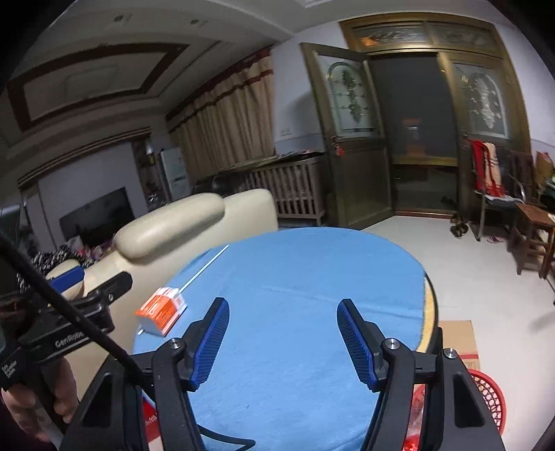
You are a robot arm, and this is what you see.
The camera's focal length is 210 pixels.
What distance separates point (419, 206) from point (108, 238)? (in centimeters)
Approximately 498 centimeters

What's the depth to point (374, 255)? (in centimeters)
Approximately 63 centimeters

how far is it point (436, 211) to point (374, 255)
(in centimeters)
Approximately 245 centimeters

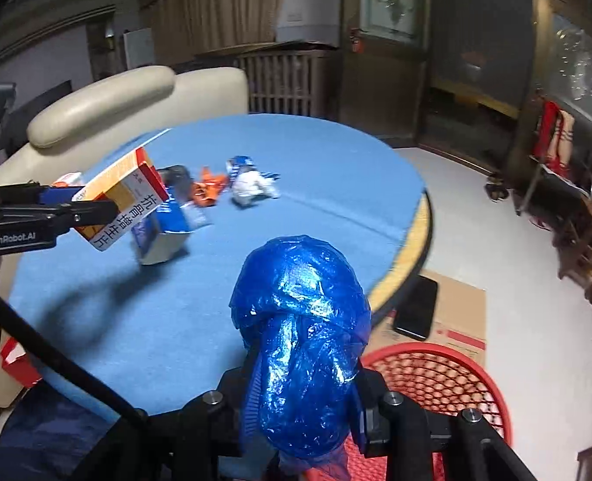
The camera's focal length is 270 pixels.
What distance separates point (192, 112) from point (413, 123)? (in centimeters)
Approximately 207 centimeters

What's the depth to point (126, 247)? (in centimeters)
Approximately 33 centimeters

how far is it point (294, 388) to point (194, 189)
(in centimeters)
Approximately 35 centimeters

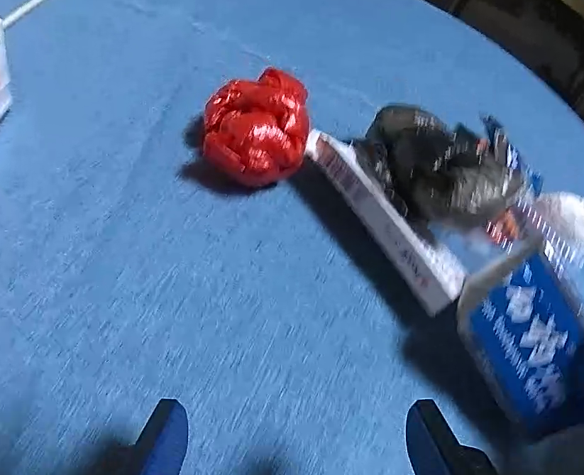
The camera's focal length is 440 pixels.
What distance separates point (137, 68) from point (72, 229)? (in centimeters)
Approximately 16 centimeters

What's the depth to point (137, 68)? (in centimeters)
Approximately 30 centimeters

how far is it point (379, 183) to point (78, 320)
(in centimeters)
Approximately 17 centimeters

